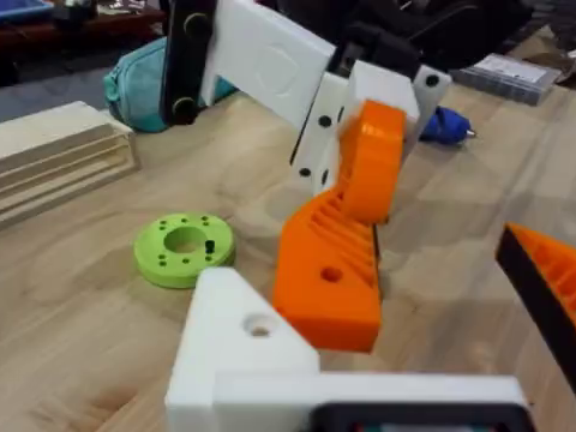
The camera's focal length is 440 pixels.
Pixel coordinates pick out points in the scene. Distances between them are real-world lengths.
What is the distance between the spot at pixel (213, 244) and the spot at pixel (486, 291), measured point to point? 9.9 inches
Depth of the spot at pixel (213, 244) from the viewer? 15.6 inches
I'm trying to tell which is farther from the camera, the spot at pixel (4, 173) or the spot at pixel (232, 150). The spot at pixel (232, 150)
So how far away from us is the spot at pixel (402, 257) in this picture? 16.7 inches
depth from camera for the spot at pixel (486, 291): 15.4 inches
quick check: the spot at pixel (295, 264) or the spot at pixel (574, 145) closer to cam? The spot at pixel (295, 264)
